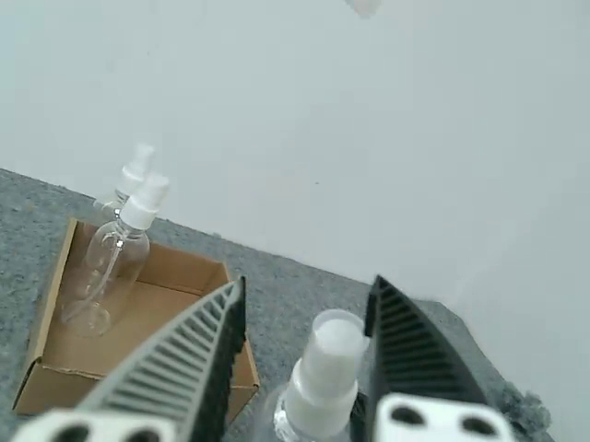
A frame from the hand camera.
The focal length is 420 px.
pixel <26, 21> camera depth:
38 cm
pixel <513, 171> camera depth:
68 cm
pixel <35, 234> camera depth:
40 cm
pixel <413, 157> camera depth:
61 cm
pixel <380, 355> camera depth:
10 cm
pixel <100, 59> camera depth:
42 cm
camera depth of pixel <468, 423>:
8 cm
